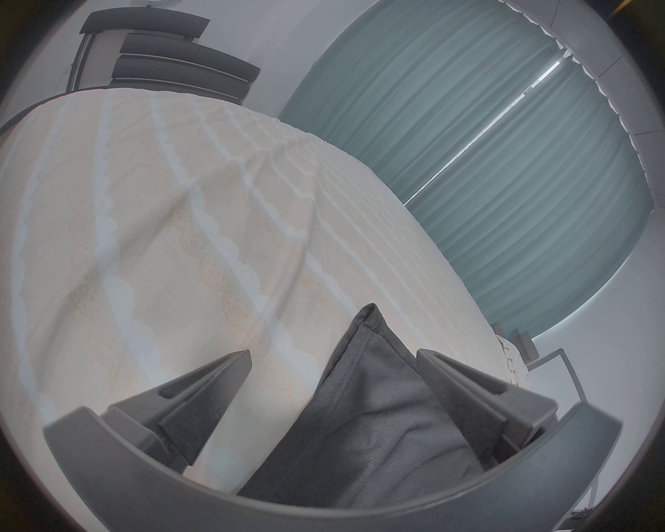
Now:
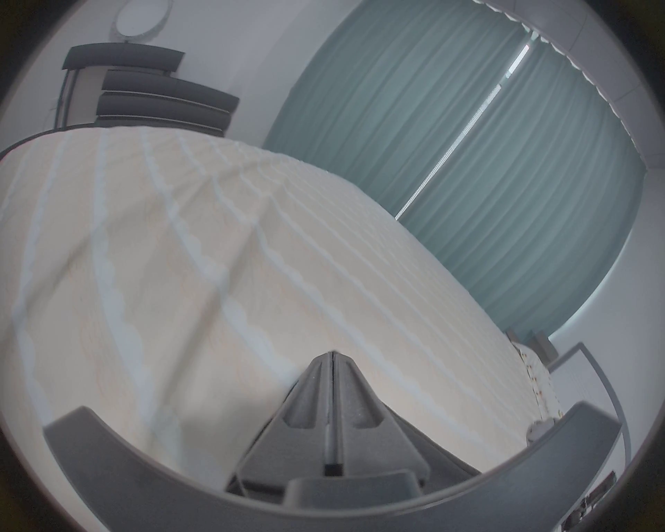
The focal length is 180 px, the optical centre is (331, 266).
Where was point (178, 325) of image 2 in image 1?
[281, 269]
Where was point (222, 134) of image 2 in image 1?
[240, 103]
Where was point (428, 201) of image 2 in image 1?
[436, 193]
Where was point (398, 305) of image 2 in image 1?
[409, 278]
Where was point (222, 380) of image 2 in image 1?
[314, 307]
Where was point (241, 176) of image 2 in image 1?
[286, 154]
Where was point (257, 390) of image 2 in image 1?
[335, 316]
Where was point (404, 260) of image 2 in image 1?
[411, 244]
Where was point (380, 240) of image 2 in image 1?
[393, 225]
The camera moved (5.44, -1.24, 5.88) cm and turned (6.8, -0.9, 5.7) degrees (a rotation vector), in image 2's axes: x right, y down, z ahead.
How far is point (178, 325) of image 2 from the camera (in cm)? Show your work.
Same point in image 1: (281, 269)
Lens distortion: too large to triangulate
Depth by eye ~ 8.5 cm
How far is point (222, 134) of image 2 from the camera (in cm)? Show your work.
Same point in image 1: (240, 103)
Lens distortion: too large to triangulate
Depth by eye ~ 131.6 cm
